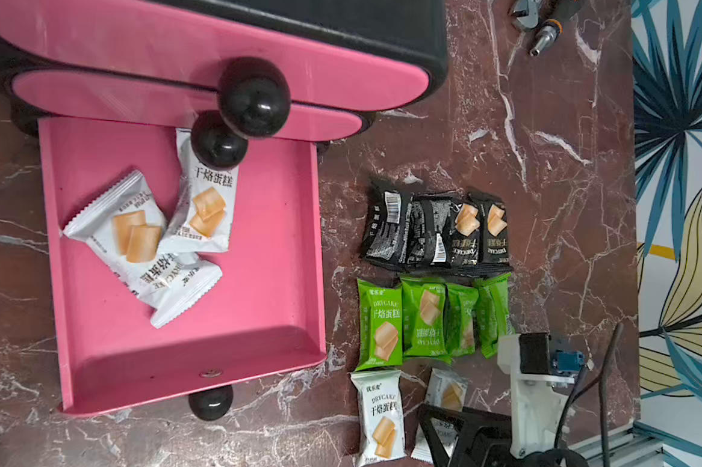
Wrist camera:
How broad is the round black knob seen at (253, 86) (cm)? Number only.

2.9

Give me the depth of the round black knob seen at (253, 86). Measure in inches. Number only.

6.3

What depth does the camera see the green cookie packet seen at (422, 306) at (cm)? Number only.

39.0

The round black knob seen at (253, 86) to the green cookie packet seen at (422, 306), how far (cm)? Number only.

28.0

